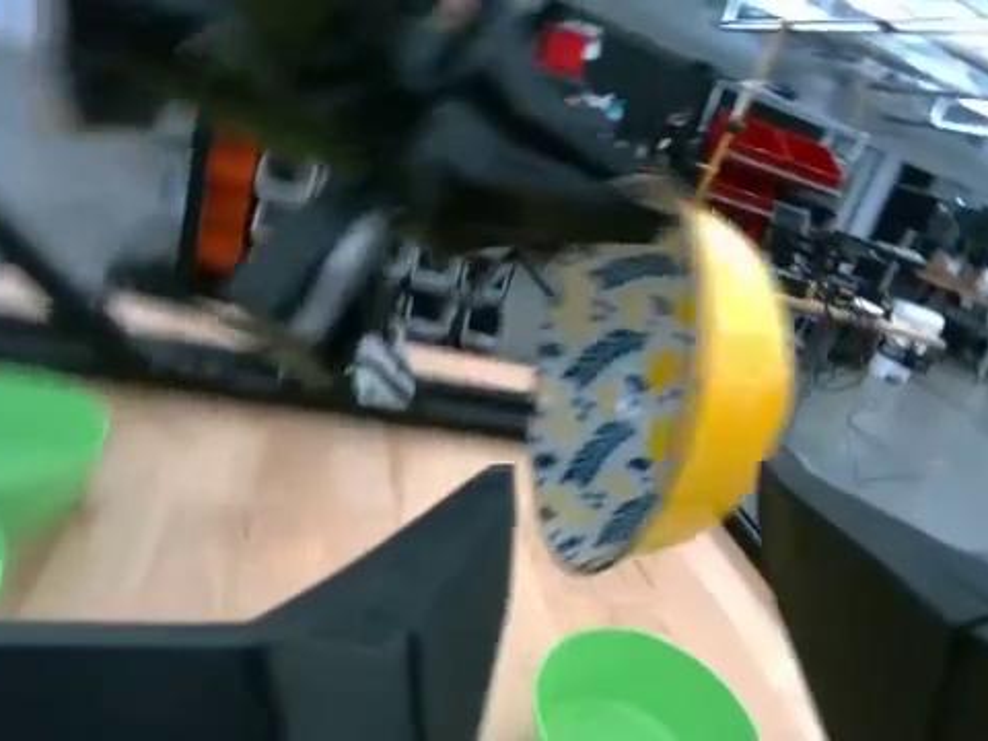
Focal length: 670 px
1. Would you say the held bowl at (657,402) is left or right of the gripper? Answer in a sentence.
To reach the held bowl at (657,402), the hand has to go right.
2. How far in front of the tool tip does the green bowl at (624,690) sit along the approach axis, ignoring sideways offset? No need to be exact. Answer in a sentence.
The along-axis distance from the fingertips to the green bowl at (624,690) works out to 8 in.
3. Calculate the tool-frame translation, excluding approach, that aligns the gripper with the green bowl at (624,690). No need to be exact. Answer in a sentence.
It's 1 in to the right and 10 in down in the gripper's frame.
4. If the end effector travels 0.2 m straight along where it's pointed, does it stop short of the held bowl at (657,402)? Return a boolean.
false
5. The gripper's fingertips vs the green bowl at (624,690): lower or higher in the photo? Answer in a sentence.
The gripper's fingertips are higher in the photo.
